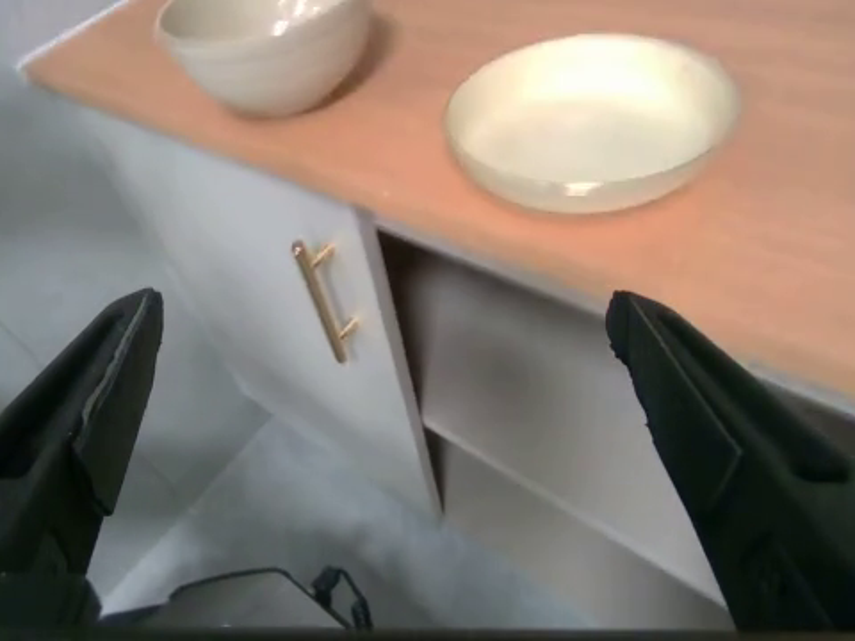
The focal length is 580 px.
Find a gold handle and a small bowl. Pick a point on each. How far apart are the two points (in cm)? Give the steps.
Gold handle: pixel (307, 260), depth ≈ 44.2 cm
Small bowl: pixel (268, 52), depth ≈ 33.0 cm
Gap in the image plane ≈ 10.9 cm
Depth gap = 44.2 − 33.0 = 11.2 cm
Distance = √(gap in the image plane² + depth gap²) = √(10.9² + 11.2²) = 15.6 cm
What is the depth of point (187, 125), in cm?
41.9
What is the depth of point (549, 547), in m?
0.804
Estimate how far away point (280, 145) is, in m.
0.369
